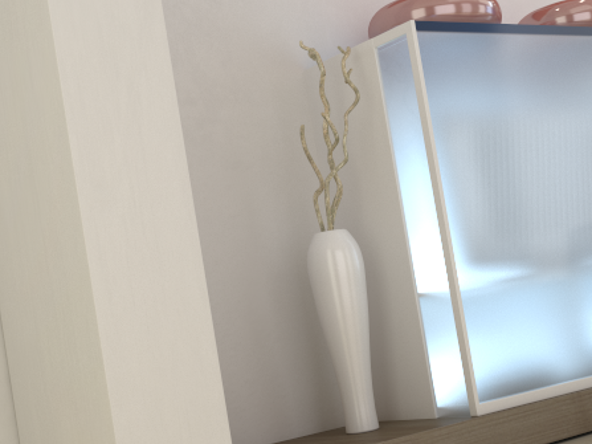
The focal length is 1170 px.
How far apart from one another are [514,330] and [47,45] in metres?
1.87

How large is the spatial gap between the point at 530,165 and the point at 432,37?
61cm

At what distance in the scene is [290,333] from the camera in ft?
14.5

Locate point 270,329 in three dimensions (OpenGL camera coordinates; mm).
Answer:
(-92, -400, -4387)

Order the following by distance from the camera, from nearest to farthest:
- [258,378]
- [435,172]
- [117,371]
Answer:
1. [117,371]
2. [435,172]
3. [258,378]

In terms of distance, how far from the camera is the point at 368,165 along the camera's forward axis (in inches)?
172

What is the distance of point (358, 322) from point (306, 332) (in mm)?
390

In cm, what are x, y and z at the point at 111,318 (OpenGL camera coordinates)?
(-50, -27, -328)

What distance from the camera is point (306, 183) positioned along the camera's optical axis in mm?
4583

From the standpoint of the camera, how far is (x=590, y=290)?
4383 millimetres

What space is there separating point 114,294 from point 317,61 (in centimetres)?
140

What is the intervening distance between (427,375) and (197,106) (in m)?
1.29

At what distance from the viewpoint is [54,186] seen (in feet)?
11.2

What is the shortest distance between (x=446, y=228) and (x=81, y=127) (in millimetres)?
1350

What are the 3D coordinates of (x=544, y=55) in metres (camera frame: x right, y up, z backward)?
(0.95, 0.64, -4.46)

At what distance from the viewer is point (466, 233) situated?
4.09 m

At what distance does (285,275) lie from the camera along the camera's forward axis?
446 centimetres

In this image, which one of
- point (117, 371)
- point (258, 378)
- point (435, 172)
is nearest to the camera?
point (117, 371)

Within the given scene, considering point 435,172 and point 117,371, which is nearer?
point 117,371

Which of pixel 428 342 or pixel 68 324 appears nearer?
pixel 68 324

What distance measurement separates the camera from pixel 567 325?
429 centimetres

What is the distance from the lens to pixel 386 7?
14.7 feet

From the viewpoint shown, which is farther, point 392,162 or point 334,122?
point 334,122
